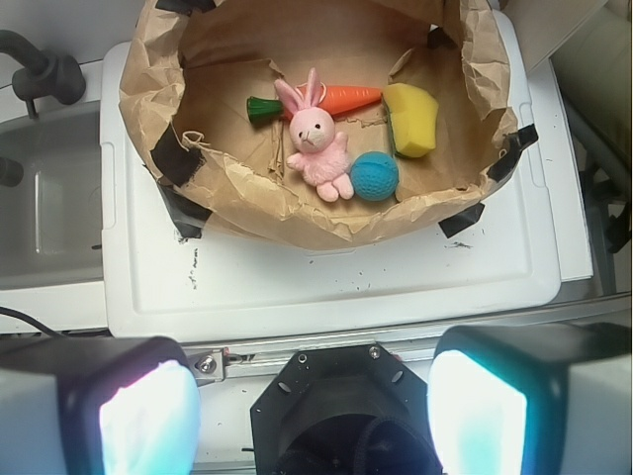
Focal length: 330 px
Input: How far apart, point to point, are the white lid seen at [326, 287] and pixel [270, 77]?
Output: 19.7 cm
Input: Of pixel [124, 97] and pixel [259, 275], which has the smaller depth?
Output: pixel [124, 97]
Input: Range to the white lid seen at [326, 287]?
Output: 28.3 cm
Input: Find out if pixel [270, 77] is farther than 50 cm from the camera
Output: nope
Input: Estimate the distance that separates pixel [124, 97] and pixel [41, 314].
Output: 23.4 cm
